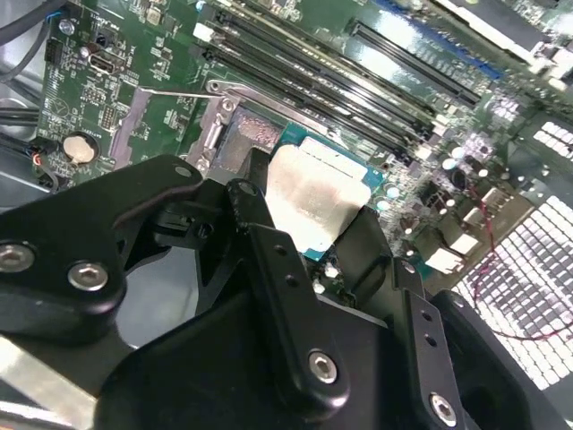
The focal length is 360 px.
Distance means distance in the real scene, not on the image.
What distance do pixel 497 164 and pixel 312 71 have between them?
14.6 cm

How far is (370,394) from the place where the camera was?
0.073m

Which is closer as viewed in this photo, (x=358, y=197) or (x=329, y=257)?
(x=358, y=197)

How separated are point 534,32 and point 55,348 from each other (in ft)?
0.608

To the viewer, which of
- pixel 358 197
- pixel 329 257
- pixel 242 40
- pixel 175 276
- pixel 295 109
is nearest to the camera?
pixel 358 197

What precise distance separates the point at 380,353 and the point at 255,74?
180 millimetres

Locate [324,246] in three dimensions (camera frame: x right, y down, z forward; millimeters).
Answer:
(18, 16, 164)

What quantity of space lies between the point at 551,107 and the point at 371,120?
0.354 ft

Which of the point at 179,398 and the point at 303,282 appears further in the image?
the point at 303,282

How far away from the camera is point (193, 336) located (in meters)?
0.066

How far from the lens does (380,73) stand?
0.215 m

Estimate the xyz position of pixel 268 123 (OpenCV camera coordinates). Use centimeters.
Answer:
(-1.1, -5.7, 22.9)

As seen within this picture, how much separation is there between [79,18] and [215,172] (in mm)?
117

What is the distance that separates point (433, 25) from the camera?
0.549ft

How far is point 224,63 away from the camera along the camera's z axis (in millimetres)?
211

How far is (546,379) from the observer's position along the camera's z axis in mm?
178

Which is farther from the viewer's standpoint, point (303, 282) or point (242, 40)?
point (242, 40)

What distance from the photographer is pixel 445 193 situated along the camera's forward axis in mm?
257

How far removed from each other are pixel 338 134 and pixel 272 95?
0.166ft

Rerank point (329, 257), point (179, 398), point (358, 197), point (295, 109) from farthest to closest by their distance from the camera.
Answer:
point (329, 257), point (295, 109), point (358, 197), point (179, 398)

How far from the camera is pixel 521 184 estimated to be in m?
0.232

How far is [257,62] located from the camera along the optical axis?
0.691ft

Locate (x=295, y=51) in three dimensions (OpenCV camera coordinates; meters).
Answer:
(0.006, -0.094, 0.207)
